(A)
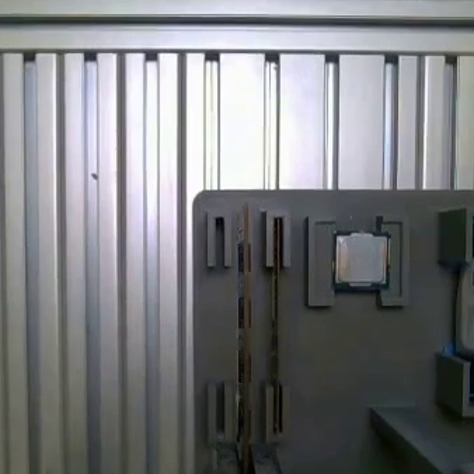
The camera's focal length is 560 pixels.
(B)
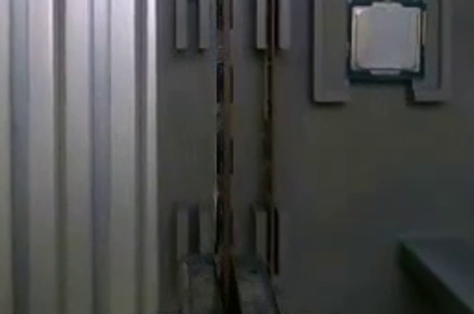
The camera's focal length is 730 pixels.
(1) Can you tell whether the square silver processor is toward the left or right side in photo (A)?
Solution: Right.
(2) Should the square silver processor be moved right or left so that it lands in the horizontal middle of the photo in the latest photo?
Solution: Left.
